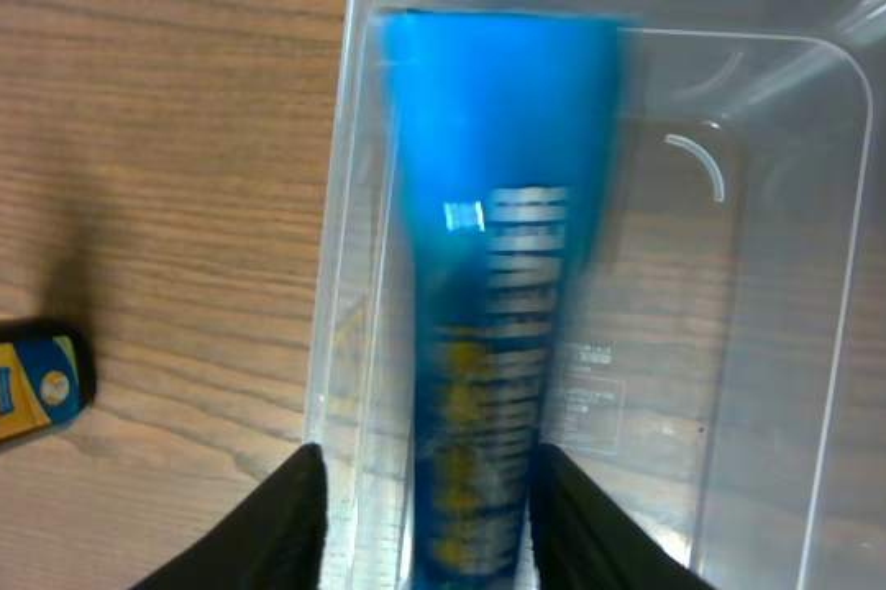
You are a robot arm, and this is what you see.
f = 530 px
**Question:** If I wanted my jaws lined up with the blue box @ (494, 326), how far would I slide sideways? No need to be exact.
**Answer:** 1 centimeter right.

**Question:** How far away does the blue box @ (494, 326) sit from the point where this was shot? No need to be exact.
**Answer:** ~9 centimeters.

